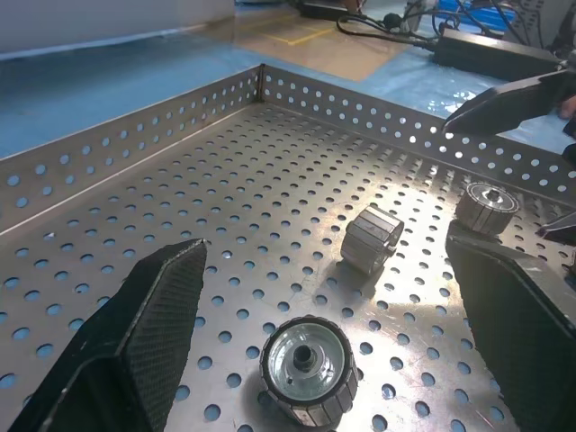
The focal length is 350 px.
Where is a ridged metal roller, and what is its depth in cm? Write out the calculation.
Position in the image: (487, 207)
Opposite edges: (475, 230), (498, 187)
Size in the image = √((498 - 475)² + (230 - 187)²) = 49 px
Real size ≈ 3.6 cm
Depth = focal length × real size / size in the image = 350 × 3.6 / 49 = 25.7 cm
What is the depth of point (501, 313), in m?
0.077
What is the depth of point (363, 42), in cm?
70.8
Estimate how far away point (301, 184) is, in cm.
26.9
